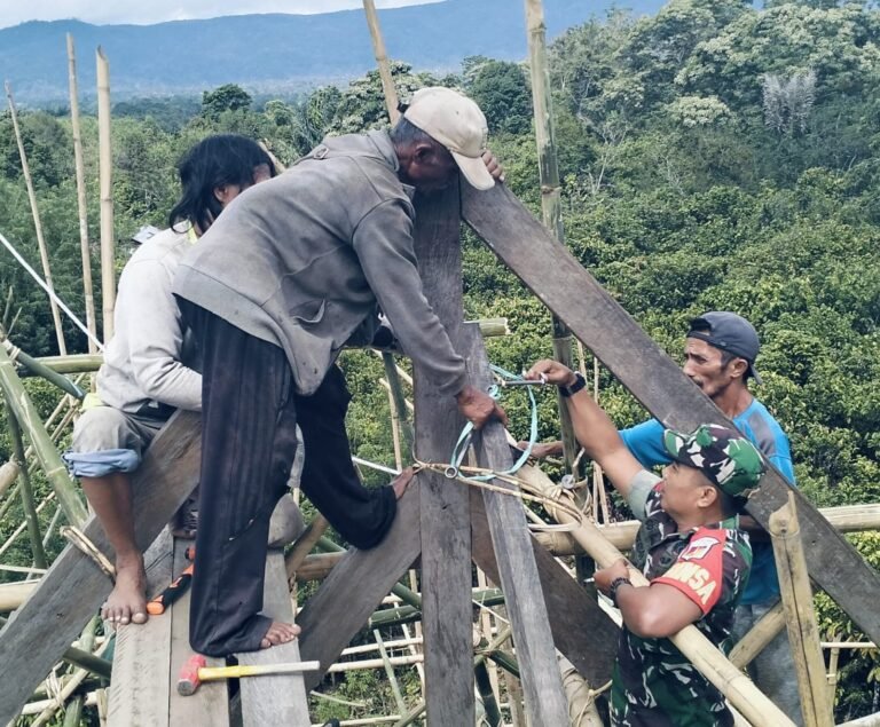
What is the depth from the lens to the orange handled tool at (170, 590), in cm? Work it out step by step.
Edge pixels: (148, 613), (193, 570)
Physical size across the line of sight ≈ 14.3 cm
Size in pixels = √((193 − 148)² + (613 − 570)²) = 62 px
Focal length ≈ 990 px
Depth = focal length × physical size / size in pixels = 990 × 14.3 / 62 = 228.3 cm
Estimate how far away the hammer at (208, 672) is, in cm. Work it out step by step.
Edge pixels: (176, 688), (317, 661)
Physical size across the line of sight ≈ 29.1 cm
Size in pixels = √((317 − 176)² + (688 − 661)²) = 144 px
Depth = focal length × physical size / size in pixels = 990 × 29.1 / 144 = 200.1 cm
